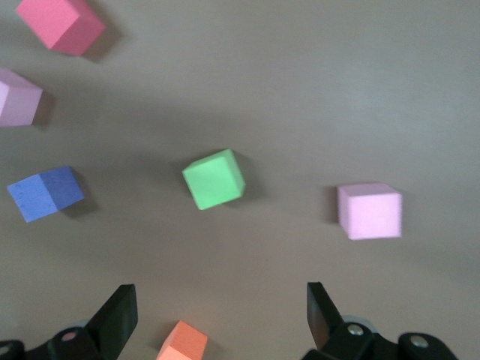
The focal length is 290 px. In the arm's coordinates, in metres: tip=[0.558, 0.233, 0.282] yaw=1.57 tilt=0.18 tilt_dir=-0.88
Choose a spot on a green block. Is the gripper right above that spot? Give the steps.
Green block: at (214, 178)
Spot straight below the gripper: (259, 177)
Offset right in the picture ~ -0.054 m
Offset up in the picture ~ 0.013 m
Picture right, in the arm's axes = (cos(yaw), sin(yaw)) = (cos(1.57), sin(1.57)) = (0.001, 1.000)
Picture up, in the arm's axes = (-sin(yaw), cos(yaw)) = (-1.000, 0.001)
Move = offset right * picture right + offset up * picture up = -0.054 * (0.001, 1.000) + 0.013 * (-1.000, 0.001) = (-0.013, -0.054) m
Target = tip + move = (0.558, 0.233) + (-0.013, -0.054) = (0.545, 0.179) m
Distance to move = sqrt((-0.013)**2 + (-0.054)**2) = 0.056 m
Lined up (within 0.02 m)? 0.056 >= 0.02, so no
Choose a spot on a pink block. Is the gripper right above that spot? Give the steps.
Pink block: at (20, 95)
Spot straight below the gripper: (259, 177)
Offset right in the picture ~ -0.335 m
Offset up in the picture ~ 0.123 m
Picture right, in the arm's axes = (cos(yaw), sin(yaw)) = (cos(1.57), sin(1.57)) = (0.001, 1.000)
Picture up, in the arm's axes = (-sin(yaw), cos(yaw)) = (-1.000, 0.001)
Move = offset right * picture right + offset up * picture up = -0.335 * (0.001, 1.000) + 0.123 * (-1.000, 0.001) = (-0.123, -0.335) m
Target = tip + move = (0.558, 0.233) + (-0.123, -0.335) = (0.435, -0.102) m
Distance to move = sqrt((-0.123)**2 + (-0.335)**2) = 0.357 m
Lined up (within 0.02 m)? 0.357 >= 0.02, so no
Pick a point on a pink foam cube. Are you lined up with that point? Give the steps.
Pink foam cube: at (369, 206)
Spot straight below the gripper: (259, 177)
Offset right in the picture ~ 0.146 m
Offset up in the picture ~ -0.024 m
Picture right, in the arm's axes = (cos(yaw), sin(yaw)) = (cos(1.57), sin(1.57)) = (0.001, 1.000)
Picture up, in the arm's axes = (-sin(yaw), cos(yaw)) = (-1.000, 0.001)
Move = offset right * picture right + offset up * picture up = 0.146 * (0.001, 1.000) + (-0.024) * (-1.000, 0.001) = (0.024, 0.146) m
Target = tip + move = (0.558, 0.233) + (0.024, 0.146) = (0.582, 0.379) m
Distance to move = sqrt(0.024**2 + 0.146**2) = 0.148 m
Lined up (within 0.02 m)? 0.148 >= 0.02, so no
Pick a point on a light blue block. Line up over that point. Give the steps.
Light blue block: at (46, 193)
Spot straight below the gripper: (259, 177)
Offset right in the picture ~ -0.305 m
Offset up in the picture ~ -0.014 m
Picture right, in the arm's axes = (cos(yaw), sin(yaw)) = (cos(1.57), sin(1.57)) = (0.001, 1.000)
Picture up, in the arm's axes = (-sin(yaw), cos(yaw)) = (-1.000, 0.001)
Move = offset right * picture right + offset up * picture up = -0.305 * (0.001, 1.000) + (-0.014) * (-1.000, 0.001) = (0.014, -0.305) m
Target = tip + move = (0.558, 0.233) + (0.014, -0.305) = (0.572, -0.072) m
Distance to move = sqrt(0.014**2 + (-0.305)**2) = 0.305 m
Lined up before moving (within 0.02 m)? 0.305 >= 0.02, so no
